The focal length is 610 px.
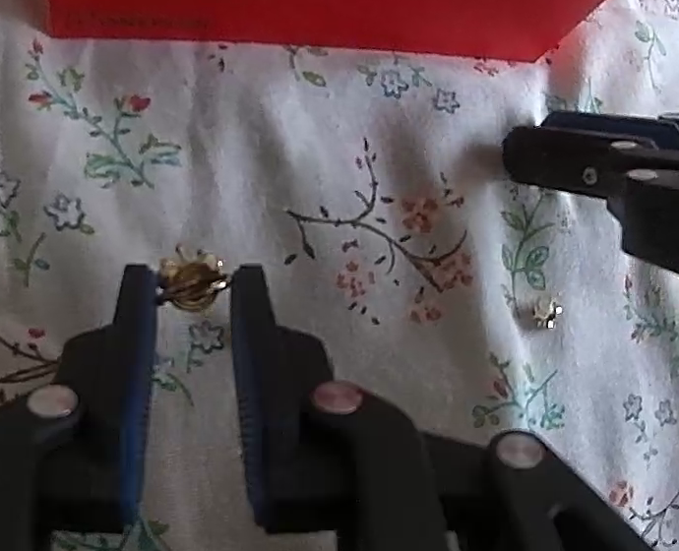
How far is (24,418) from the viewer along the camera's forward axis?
67mm

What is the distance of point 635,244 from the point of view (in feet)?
0.401

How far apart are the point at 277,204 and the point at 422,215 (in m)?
0.045

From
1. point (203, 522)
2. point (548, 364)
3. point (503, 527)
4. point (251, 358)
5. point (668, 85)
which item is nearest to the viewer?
point (503, 527)

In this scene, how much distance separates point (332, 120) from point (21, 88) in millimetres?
90

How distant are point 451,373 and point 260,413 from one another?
0.331 ft

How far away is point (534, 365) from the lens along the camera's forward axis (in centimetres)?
18.5

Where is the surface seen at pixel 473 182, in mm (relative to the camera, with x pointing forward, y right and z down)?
(188, 43, -27)

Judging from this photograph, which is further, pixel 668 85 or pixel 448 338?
pixel 668 85

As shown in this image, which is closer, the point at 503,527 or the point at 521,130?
the point at 503,527

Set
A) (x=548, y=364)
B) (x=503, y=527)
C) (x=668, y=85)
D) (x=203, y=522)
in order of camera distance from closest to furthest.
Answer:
1. (x=503, y=527)
2. (x=203, y=522)
3. (x=548, y=364)
4. (x=668, y=85)

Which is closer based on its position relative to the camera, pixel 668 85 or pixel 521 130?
pixel 521 130

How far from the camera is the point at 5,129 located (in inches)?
5.27

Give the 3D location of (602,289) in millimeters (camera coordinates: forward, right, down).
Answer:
(201, 93, 9)

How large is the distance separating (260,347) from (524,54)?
0.169 m

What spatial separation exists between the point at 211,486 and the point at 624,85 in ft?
0.693

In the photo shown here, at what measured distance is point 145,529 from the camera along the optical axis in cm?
13.0

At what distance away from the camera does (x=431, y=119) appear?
186 mm

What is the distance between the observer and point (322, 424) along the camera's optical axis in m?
0.078

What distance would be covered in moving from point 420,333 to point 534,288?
46mm

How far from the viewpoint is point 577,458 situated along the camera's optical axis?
0.181 meters

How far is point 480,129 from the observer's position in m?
0.193

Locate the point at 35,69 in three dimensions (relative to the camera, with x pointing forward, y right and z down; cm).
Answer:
(14.1, -8.1, -5.4)
